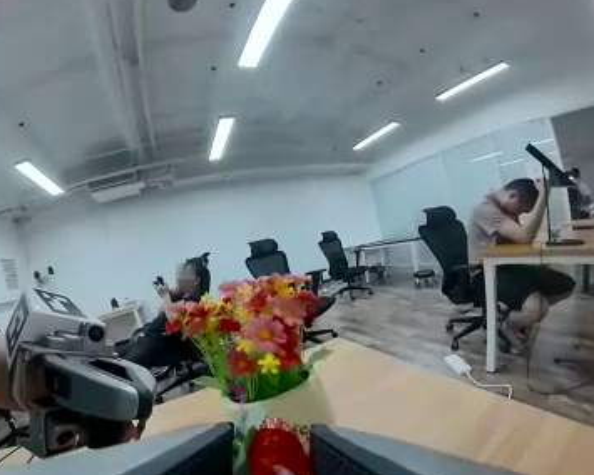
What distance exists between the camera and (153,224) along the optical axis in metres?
4.592

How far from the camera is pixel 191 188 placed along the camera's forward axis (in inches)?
198.54

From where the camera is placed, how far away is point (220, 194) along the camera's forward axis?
5.241 metres

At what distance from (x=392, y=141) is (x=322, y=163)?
5.781 feet

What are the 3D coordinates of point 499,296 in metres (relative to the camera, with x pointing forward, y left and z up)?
(1.315, -1.258, -0.294)

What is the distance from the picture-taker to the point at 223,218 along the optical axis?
516.5 cm

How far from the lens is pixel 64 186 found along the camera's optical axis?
3077mm

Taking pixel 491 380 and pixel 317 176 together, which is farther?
pixel 317 176

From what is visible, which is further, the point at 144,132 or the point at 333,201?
the point at 333,201

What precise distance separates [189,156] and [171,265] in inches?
81.93

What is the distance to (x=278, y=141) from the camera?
5494mm

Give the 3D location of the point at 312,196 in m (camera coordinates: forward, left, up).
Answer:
(6.080, -0.355, 0.968)

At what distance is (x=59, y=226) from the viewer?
150.37 inches

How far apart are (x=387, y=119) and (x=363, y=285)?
376.0 centimetres

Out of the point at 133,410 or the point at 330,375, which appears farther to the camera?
the point at 330,375

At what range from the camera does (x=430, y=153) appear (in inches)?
198.15

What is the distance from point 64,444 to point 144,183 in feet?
16.282

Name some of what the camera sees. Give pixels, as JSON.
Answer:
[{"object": "strawberry", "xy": [278, 462]}]
